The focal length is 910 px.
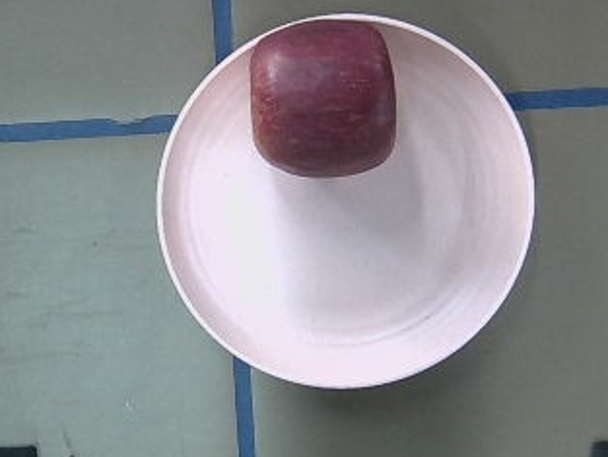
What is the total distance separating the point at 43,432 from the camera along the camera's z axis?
1.703 feet

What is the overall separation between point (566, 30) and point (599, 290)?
0.14m

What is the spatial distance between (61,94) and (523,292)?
278 millimetres

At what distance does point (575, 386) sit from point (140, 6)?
0.32 m

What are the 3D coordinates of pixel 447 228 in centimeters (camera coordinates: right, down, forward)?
(7.8, 0.0, 50.2)

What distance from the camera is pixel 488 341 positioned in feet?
1.71

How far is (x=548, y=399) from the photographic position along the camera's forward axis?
0.53 metres

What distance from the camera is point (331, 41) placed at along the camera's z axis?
0.42 m

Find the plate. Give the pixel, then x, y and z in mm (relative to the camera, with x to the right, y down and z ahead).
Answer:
(348, 312), at (25, 47, 507)

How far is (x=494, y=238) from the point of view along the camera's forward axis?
493 mm

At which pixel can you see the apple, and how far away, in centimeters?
[323,98], 41.1 centimeters

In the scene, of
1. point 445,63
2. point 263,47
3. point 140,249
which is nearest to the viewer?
point 263,47

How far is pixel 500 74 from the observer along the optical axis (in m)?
0.49

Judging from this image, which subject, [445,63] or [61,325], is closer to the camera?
[445,63]

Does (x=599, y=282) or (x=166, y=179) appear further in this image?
(x=599, y=282)

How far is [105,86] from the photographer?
485mm

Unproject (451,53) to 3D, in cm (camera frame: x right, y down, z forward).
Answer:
(7.4, -8.8, 46.5)

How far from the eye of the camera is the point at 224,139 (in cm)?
48.3

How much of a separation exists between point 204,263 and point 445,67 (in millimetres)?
163
